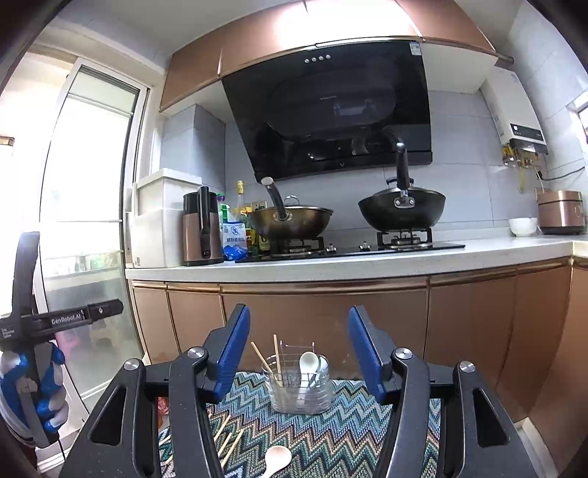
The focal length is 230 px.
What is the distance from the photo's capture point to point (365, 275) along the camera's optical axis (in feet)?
1.67

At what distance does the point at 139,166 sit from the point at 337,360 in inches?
52.27

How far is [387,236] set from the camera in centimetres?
80.6

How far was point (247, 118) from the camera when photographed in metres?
0.89

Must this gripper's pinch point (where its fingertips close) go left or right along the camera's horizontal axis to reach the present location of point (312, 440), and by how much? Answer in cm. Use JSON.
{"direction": "right", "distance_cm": 2.5}

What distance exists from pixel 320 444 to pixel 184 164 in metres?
1.19

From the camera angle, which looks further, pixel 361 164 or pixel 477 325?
pixel 361 164

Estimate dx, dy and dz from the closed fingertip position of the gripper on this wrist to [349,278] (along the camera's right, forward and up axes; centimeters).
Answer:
(11.5, 39.0, -2.9)

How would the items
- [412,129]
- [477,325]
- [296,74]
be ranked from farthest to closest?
[412,129]
[296,74]
[477,325]

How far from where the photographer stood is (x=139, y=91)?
88.1cm

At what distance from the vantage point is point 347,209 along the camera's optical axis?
42.51 inches

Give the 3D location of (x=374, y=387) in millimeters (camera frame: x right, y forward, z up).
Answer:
(28, 71, -52)

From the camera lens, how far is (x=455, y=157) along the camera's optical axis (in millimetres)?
887

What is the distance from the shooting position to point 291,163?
105.6cm

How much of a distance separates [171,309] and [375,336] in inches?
32.25

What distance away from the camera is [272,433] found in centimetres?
36.0

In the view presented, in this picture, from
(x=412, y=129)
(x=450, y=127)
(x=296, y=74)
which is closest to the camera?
(x=296, y=74)

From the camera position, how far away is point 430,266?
0.46 metres

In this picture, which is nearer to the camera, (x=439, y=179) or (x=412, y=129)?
(x=412, y=129)

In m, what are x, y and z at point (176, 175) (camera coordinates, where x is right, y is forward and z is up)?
(-0.472, 0.747, 0.287)

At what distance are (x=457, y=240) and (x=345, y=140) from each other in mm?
729

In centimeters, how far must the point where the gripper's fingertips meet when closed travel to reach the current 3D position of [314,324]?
45.7

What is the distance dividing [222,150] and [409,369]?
1.41 metres

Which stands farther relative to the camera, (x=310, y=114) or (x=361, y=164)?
(x=361, y=164)

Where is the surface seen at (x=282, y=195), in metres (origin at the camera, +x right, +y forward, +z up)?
(-0.089, 1.166, 0.288)

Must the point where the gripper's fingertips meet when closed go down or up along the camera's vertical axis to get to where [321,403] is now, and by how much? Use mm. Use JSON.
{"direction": "down", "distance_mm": 298}

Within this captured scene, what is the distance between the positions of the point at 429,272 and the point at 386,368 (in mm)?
475
